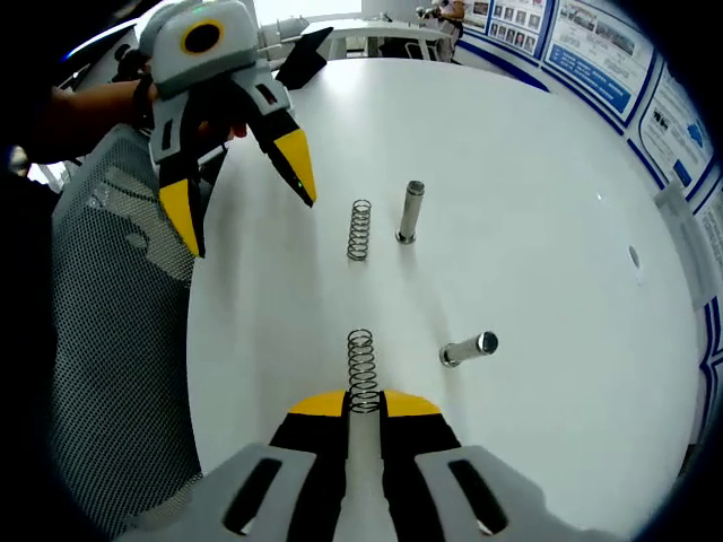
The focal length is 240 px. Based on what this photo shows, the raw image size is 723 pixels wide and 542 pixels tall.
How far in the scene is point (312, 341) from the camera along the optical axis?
0.159m

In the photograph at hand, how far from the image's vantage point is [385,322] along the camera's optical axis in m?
0.165

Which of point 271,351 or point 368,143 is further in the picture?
point 368,143

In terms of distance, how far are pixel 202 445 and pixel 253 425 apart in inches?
2.31

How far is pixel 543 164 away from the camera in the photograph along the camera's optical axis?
25.0cm

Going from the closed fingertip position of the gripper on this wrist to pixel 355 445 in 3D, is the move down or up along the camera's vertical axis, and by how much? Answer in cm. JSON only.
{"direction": "down", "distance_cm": 4.7}

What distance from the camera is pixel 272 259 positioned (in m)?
0.186

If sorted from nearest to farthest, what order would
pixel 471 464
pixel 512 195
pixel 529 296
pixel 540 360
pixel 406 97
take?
pixel 471 464 → pixel 540 360 → pixel 529 296 → pixel 512 195 → pixel 406 97

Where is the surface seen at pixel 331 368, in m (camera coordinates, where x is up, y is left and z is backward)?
(-0.060, 0.023, -0.152)

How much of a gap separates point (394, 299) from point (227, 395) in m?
0.146

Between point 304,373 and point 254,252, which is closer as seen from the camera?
point 304,373

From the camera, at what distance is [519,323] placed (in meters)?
0.161

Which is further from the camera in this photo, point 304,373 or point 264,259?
point 264,259

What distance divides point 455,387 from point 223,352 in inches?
6.80

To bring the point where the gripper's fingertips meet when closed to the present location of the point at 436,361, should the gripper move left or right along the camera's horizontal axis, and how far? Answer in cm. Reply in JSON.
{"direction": "right", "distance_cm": 4.4}

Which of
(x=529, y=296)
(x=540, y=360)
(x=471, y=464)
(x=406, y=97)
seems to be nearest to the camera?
(x=471, y=464)

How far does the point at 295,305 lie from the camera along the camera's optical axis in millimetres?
170

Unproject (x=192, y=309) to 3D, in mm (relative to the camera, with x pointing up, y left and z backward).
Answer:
(-27, 151, -168)

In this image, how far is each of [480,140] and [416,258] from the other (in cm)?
22.2

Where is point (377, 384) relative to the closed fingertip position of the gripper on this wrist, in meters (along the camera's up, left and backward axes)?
(-0.007, -0.004, -0.021)

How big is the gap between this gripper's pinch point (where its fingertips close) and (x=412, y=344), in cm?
4.6

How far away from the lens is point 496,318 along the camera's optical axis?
0.537ft

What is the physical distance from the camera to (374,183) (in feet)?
0.717

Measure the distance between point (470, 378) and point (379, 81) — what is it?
49.7 centimetres

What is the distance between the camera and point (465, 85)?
364 mm

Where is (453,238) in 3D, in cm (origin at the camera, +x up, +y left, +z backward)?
(3.5, -7.5, -19.2)

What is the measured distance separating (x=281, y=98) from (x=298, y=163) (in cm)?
5.8
